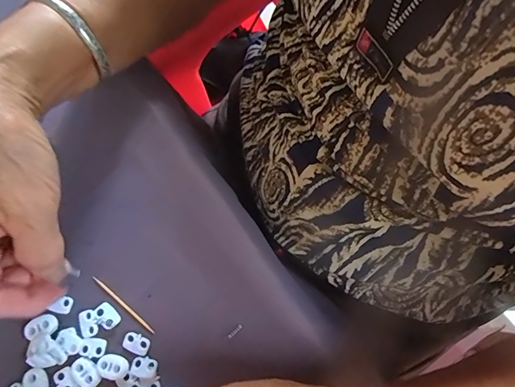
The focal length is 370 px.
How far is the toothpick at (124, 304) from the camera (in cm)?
26.4
